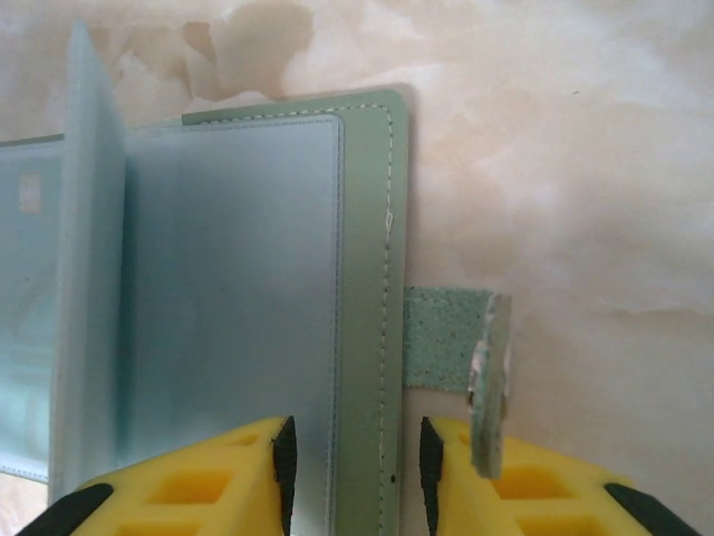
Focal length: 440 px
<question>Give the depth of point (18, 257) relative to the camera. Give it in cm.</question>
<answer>roughly 12.6 centimetres</answer>
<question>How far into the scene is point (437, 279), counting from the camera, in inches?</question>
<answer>roughly 3.7 inches</answer>
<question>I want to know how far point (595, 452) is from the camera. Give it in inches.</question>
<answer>roughly 3.3 inches</answer>
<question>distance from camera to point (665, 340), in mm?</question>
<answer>roughly 80 millimetres</answer>
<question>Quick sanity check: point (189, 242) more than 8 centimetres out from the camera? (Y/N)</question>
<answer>Y</answer>
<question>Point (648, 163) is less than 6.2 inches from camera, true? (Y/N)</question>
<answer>Y</answer>
